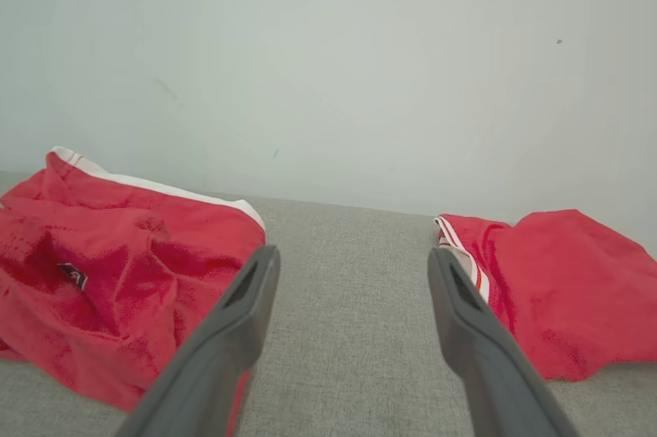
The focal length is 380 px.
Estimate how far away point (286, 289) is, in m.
0.281
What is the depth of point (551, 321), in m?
0.249
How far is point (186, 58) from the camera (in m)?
0.534
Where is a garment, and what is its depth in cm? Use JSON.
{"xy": [113, 251], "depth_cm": 17.9}
